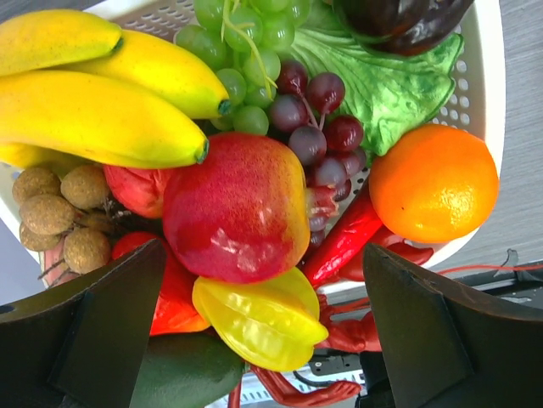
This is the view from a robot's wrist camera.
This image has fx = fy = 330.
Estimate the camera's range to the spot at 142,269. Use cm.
approx. 12.1 cm
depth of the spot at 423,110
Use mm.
approx. 194 mm
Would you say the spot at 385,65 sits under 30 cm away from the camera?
yes
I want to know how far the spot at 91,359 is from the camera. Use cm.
approx. 8.6 cm
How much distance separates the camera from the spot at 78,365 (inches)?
approx. 3.2 in
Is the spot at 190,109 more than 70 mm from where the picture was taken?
yes
